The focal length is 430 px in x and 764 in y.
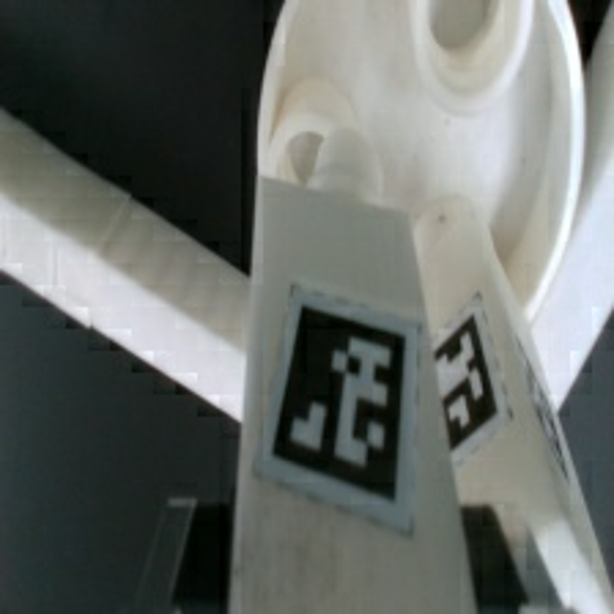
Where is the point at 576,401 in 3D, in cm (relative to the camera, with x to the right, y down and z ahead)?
(11.8, 2.5, 19.3)

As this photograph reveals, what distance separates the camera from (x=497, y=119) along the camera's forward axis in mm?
147

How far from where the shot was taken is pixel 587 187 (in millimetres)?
139

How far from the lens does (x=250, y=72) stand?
0.17 m

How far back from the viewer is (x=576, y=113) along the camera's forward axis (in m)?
0.12

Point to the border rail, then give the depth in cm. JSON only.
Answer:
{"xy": [111, 248], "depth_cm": 17.2}

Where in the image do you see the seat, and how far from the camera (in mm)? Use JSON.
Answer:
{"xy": [453, 111], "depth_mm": 126}

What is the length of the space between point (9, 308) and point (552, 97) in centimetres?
24.6

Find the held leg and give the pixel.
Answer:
(344, 385)

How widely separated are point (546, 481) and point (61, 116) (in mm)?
190

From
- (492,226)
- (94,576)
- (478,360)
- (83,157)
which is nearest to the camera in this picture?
(478,360)

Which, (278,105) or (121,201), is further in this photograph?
(121,201)

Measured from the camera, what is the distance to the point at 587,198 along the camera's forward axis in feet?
0.45

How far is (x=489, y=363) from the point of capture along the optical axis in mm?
115

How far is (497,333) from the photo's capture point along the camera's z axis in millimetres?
117

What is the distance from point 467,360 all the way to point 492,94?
1.70 inches

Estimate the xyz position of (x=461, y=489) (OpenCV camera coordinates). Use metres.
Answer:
(0.038, 0.027, 0.110)

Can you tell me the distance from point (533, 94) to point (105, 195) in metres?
0.17

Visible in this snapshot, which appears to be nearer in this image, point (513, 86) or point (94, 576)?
point (513, 86)

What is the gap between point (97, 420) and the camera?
0.779 feet
